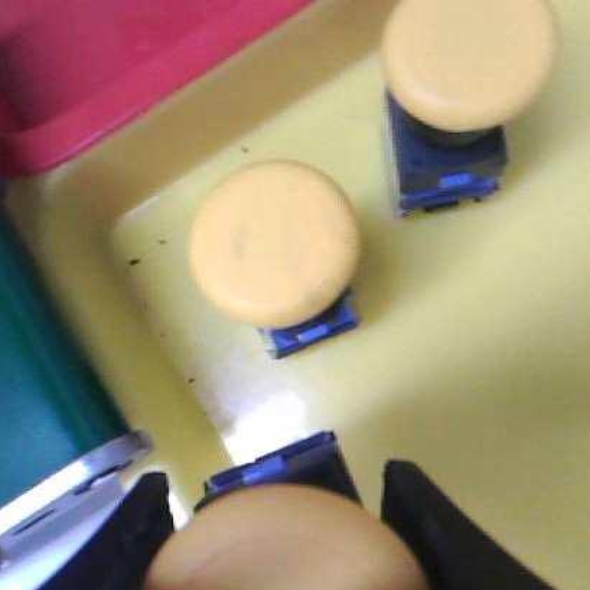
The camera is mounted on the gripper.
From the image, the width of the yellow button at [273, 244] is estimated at 0.038 m.
